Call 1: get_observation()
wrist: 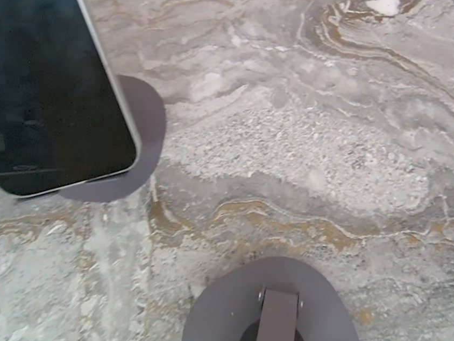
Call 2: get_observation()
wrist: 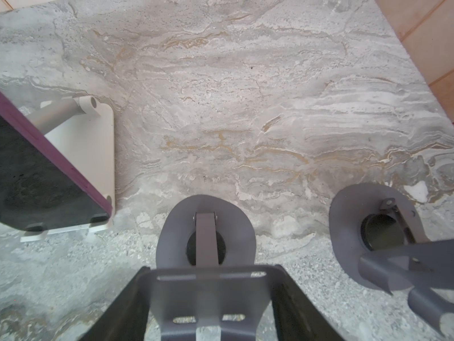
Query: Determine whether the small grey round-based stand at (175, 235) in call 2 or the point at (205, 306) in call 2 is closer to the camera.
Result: The point at (205, 306) in call 2.
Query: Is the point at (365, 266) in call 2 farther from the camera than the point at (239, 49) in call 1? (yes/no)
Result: No.
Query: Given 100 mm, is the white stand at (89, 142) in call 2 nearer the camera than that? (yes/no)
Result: No.
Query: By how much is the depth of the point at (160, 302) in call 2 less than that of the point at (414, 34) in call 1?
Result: 146 mm.
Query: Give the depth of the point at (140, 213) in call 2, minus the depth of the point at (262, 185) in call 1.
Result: -50 mm.
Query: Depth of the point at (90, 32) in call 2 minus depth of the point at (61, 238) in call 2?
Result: About 51 mm.
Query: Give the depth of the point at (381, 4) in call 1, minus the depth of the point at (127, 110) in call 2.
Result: 59 mm.
